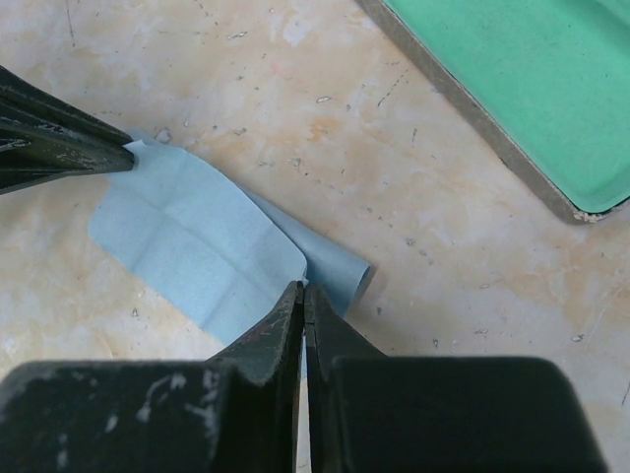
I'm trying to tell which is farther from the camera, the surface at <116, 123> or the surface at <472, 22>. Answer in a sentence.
The surface at <116, 123> lies farther out.

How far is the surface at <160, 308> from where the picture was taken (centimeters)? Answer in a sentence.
I'd say 18.2 cm.

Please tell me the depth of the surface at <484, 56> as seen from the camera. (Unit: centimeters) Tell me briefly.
About 16.2 cm.

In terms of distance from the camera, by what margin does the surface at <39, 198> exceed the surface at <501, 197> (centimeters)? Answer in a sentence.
Depth difference is 5.8 cm.

